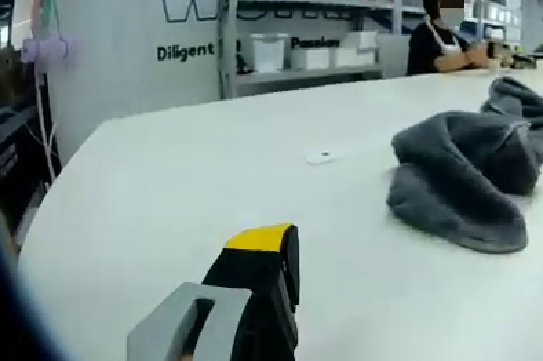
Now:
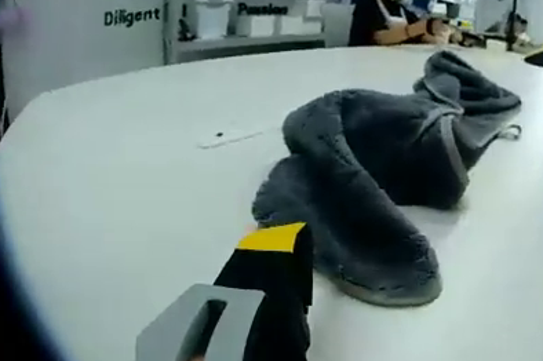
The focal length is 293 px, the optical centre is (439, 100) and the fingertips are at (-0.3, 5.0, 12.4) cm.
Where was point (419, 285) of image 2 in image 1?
[514, 237]
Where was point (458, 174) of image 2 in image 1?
[534, 168]
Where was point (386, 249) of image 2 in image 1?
[489, 215]
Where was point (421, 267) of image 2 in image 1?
[514, 225]
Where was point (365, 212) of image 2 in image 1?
[475, 192]
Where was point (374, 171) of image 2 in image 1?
[476, 165]
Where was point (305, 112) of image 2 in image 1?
[417, 129]
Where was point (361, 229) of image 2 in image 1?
[472, 204]
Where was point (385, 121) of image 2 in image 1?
[478, 133]
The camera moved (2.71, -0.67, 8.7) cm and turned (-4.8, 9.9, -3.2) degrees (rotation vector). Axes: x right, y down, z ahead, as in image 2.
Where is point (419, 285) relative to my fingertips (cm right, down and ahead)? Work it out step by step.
In image 1: (514, 237)
Lens distortion: too large to triangulate
Depth by eye ≈ 13.3 cm
Right of the camera ≈ -1.0 cm
Down from the camera ≈ 9.9 cm
Offset = (right, down, depth) − fingertips = (-1.0, 9.9, 13.3) − (-0.3, 5.0, 12.4) = (-0.7, 4.9, 0.9) cm
Would the fingertips close on that exact spot? no
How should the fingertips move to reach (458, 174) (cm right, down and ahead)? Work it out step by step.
In image 1: (534, 168)
Lens distortion: too large to triangulate
Depth by eye ≈ 20.8 cm
Right of the camera ≈ 1.4 cm
Down from the camera ≈ 5.4 cm
Offset = (right, down, depth) − fingertips = (1.4, 5.4, 20.8) − (-0.3, 5.0, 12.4) = (1.7, 0.4, 8.4) cm
Would the fingertips close on that exact spot? no
